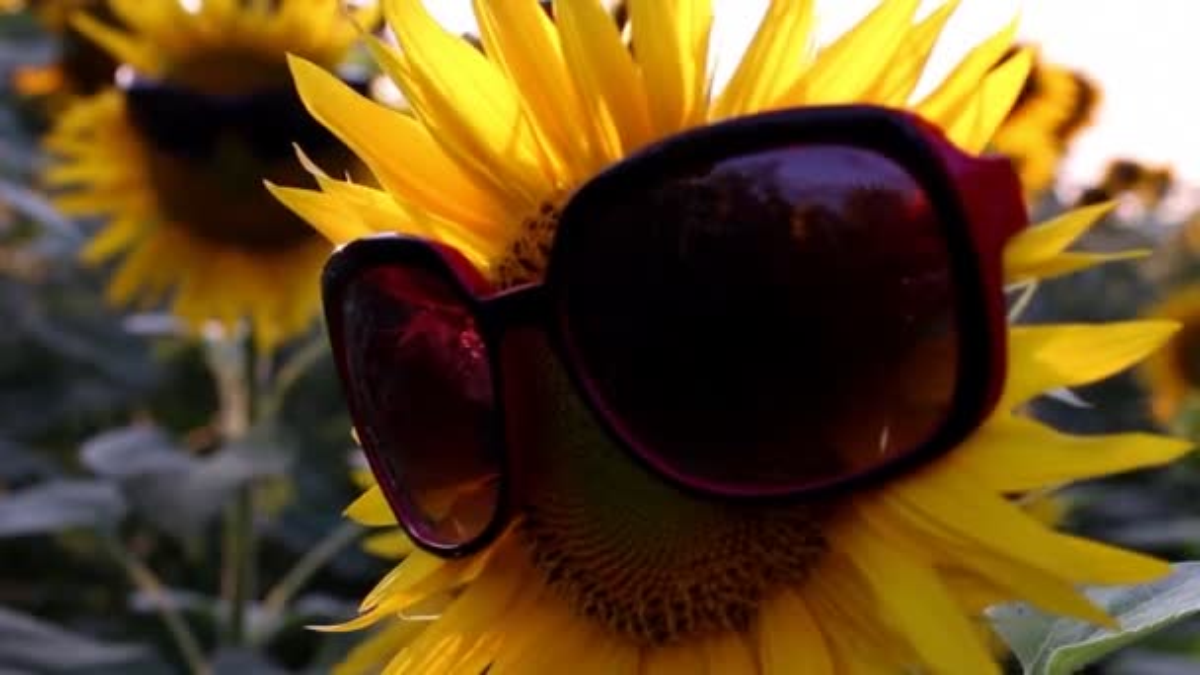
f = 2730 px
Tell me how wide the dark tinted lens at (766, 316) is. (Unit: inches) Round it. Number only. 2
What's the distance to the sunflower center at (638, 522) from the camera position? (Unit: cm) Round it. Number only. 51
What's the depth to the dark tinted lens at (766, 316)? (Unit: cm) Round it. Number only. 47
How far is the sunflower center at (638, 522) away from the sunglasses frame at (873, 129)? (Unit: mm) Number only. 101
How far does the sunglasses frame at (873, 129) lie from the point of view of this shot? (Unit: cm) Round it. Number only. 45
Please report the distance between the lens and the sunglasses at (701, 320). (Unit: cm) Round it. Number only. 48
